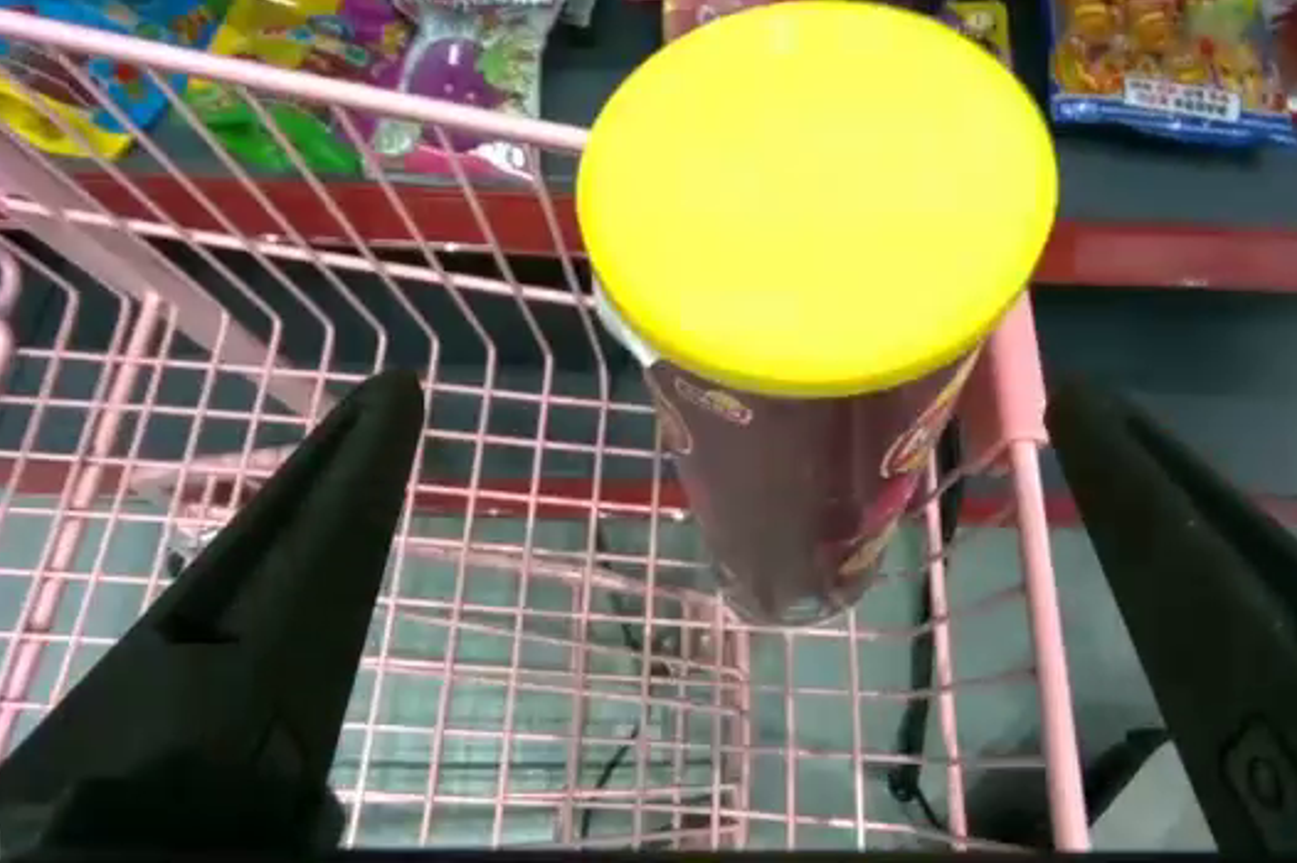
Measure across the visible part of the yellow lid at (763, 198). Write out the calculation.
Actual size ≈ 7.1 cm
Opposite edges: (578, 198), (1054, 198)
Apparent size = 1054 - 578 = 476 px
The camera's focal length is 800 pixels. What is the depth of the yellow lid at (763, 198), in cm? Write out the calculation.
Depth = focal length * actual size / apparent size = 800 * 7.1 / 476 = 11.9 cm
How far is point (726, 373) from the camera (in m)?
0.118
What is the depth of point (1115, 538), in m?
0.109
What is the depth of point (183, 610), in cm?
8.2
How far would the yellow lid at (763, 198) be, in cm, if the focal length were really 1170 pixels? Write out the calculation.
Depth = focal length * actual size / apparent size = 1170 * 7.1 / 476 = 17.5 cm
